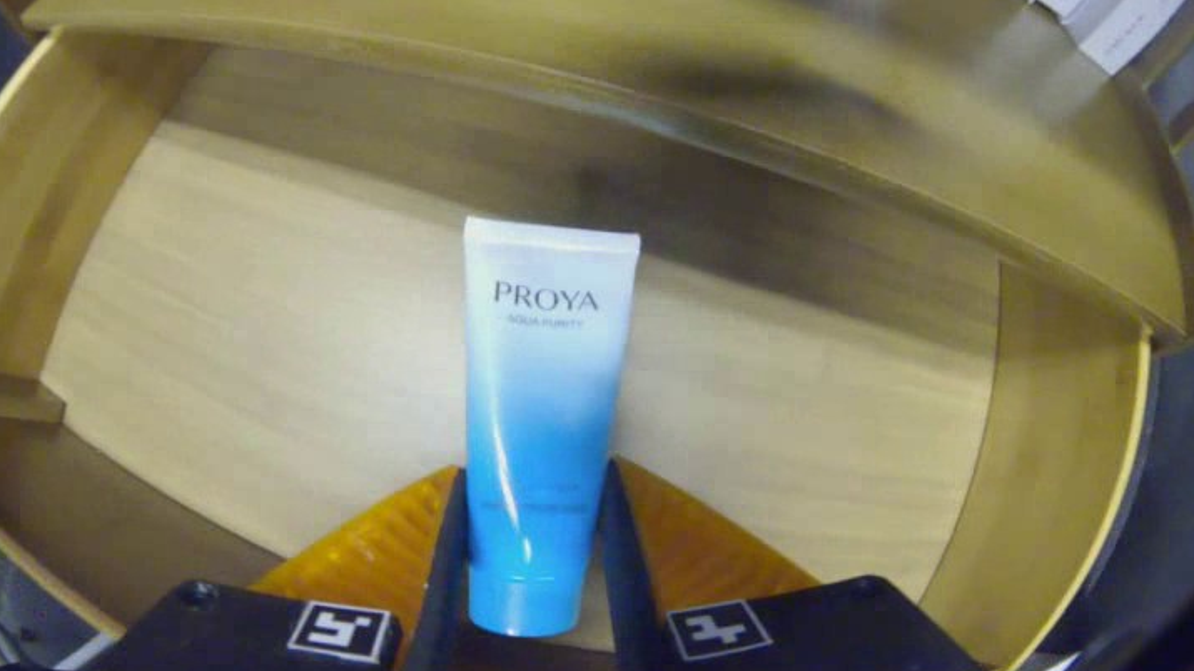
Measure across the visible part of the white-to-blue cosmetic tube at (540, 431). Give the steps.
Physical size ≈ 3.4 cm
Edges: (467, 423), (610, 440)
Size in pixels = √((610 - 467)² + (440 - 423)²) = 144 px
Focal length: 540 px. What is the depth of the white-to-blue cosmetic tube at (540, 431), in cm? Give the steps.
Depth = focal length × physical size / size in pixels = 540 × 3.4 / 144 = 12.8 cm
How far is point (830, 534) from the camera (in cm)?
18.2
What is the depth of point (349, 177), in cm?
22.8
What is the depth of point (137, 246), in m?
0.211
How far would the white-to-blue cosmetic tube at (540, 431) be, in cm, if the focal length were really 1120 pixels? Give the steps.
Depth = focal length × physical size / size in pixels = 1120 × 3.4 / 144 = 26.4 cm
